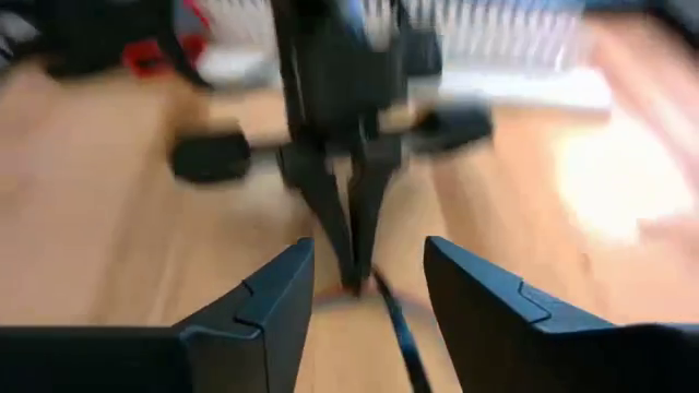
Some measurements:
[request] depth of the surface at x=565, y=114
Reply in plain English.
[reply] The distance between the lens and the surface at x=565, y=114 is 33.9 cm.
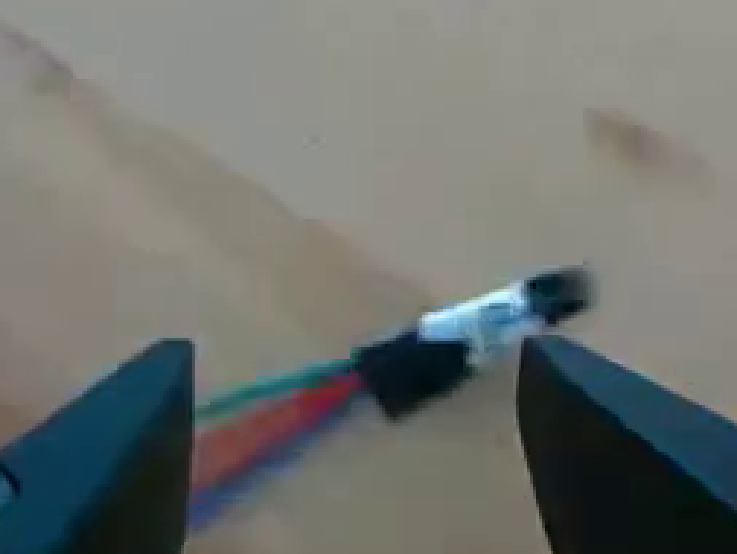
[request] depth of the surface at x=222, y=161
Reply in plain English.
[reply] The distance between the lens and the surface at x=222, y=161 is 19.6 cm.
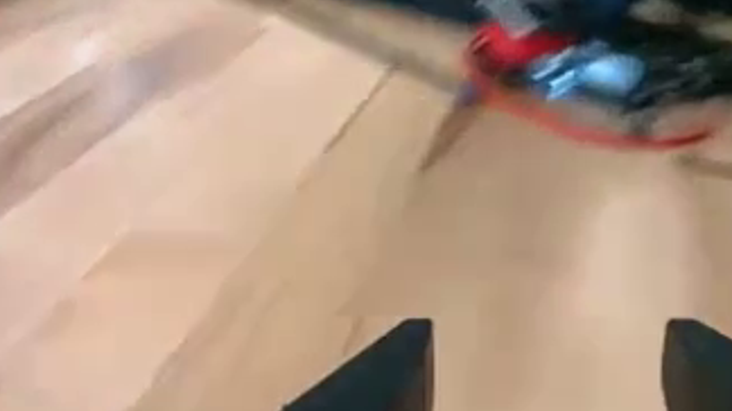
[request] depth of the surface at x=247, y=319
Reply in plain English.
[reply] The distance between the lens and the surface at x=247, y=319 is 27.0 cm.
